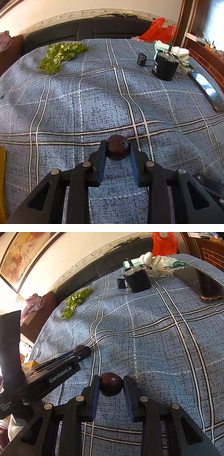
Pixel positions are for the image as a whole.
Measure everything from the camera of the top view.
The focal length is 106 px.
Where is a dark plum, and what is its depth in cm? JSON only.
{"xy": [118, 149], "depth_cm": 10.5}
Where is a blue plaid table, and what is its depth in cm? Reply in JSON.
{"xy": [93, 103], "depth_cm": 15.1}
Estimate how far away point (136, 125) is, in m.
0.135
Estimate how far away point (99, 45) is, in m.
0.315
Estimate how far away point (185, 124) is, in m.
0.153
